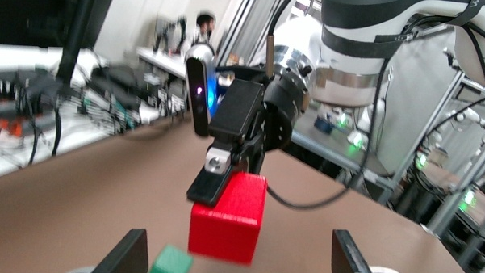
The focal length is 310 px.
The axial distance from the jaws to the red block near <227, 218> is 10 centimetres.
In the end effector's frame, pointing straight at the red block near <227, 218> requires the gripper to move down.
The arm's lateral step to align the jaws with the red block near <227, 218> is 2 centimetres left.
